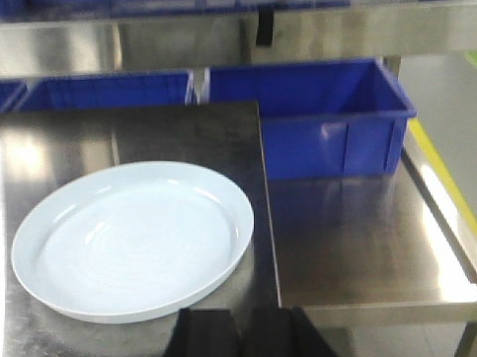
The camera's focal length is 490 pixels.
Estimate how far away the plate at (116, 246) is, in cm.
35.6
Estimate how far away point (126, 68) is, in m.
0.557
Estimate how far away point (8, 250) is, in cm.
39.4
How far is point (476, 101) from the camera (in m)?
1.918
